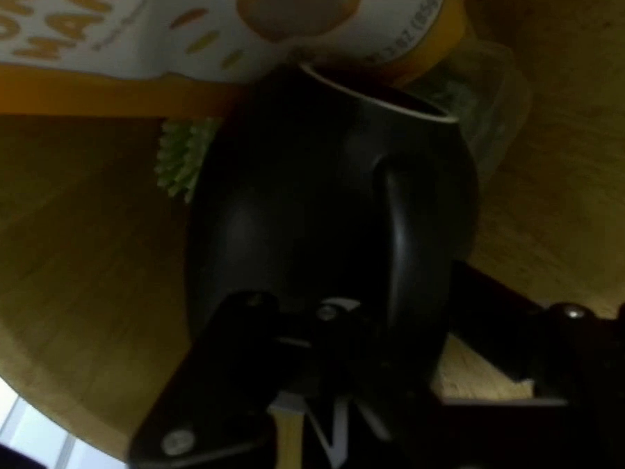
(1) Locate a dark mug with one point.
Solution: column 289, row 218
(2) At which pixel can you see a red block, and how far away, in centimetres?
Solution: Red block not visible
